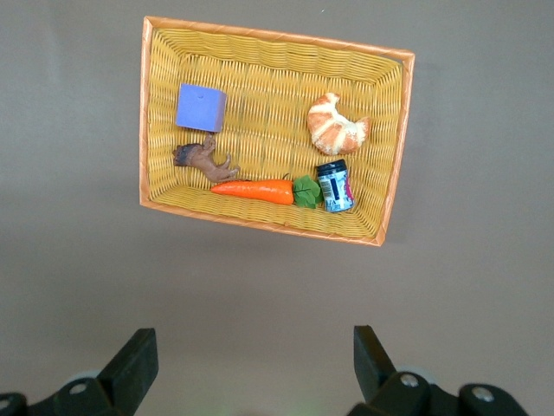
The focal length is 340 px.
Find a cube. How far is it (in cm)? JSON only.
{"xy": [201, 106], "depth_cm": 50.5}
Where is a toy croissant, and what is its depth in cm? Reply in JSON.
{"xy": [338, 136], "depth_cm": 51.1}
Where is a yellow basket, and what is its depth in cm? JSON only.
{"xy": [272, 74], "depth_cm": 54.2}
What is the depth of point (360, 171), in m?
0.552
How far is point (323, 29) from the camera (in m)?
0.525
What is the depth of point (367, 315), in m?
0.608
